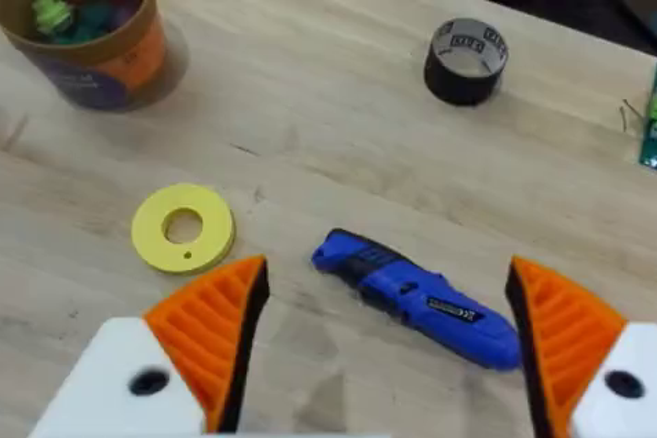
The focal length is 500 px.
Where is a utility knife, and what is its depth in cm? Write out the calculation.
Position in the image: (416, 299)
Edge pixels: (408, 325), (437, 273)
Size in pixels = sqrt((437 - 408)^2 + (325 - 273)^2) = 60 px
Physical size ≈ 5.2 cm
Distance = focal length * physical size / size in pixels = 500 * 5.2 / 60 = 43.3 cm
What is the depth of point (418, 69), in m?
0.580
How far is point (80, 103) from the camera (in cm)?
51.2
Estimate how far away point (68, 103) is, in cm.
51.7
